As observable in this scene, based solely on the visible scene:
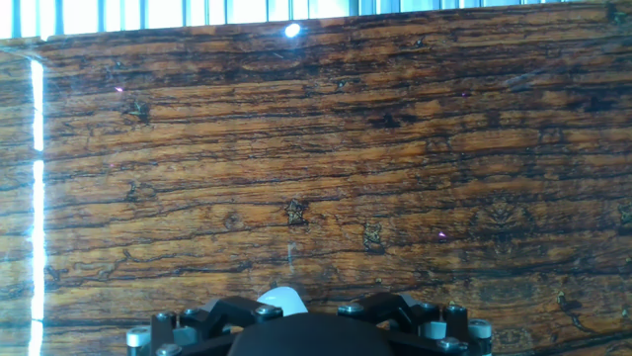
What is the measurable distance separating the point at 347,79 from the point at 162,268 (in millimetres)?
250

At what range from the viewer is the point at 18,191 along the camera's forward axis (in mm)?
420

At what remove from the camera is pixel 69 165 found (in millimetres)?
421

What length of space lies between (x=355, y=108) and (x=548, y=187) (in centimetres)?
19.9

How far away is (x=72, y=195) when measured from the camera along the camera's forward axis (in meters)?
0.42

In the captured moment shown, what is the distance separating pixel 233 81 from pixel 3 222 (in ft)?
0.83

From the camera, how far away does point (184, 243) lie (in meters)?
0.42

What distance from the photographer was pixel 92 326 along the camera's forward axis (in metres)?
0.42

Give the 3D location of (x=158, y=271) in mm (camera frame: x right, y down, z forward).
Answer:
(-151, 92, 422)

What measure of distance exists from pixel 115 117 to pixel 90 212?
3.62 inches

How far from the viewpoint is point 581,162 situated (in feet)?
1.41

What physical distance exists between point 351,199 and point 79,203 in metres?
0.26

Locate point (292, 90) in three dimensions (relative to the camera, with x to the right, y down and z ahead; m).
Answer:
(-0.025, -0.079, 0.425)

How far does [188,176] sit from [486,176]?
284 millimetres

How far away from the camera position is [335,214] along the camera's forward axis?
0.42 m

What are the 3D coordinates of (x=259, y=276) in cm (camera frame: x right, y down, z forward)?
(-5.7, 9.7, 42.4)

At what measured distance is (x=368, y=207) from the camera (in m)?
0.43

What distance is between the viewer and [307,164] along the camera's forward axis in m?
0.42
